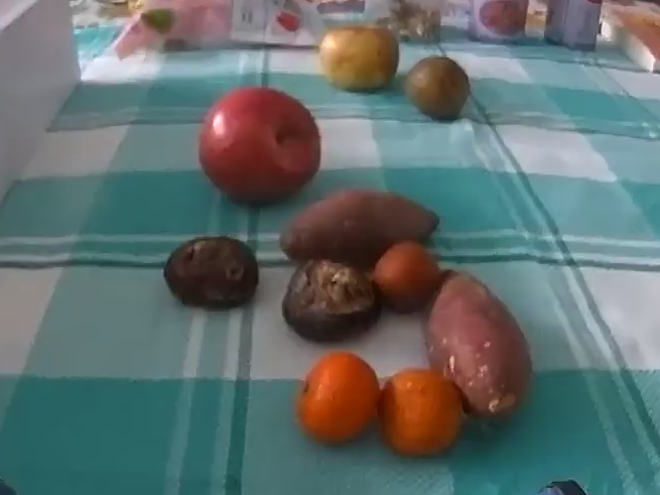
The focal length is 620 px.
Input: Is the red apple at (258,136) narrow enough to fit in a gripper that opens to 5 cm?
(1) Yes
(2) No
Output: 2
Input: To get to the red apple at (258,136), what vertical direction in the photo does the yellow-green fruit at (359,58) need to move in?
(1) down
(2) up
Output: 1
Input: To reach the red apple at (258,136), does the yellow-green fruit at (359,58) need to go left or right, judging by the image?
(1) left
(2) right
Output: 1
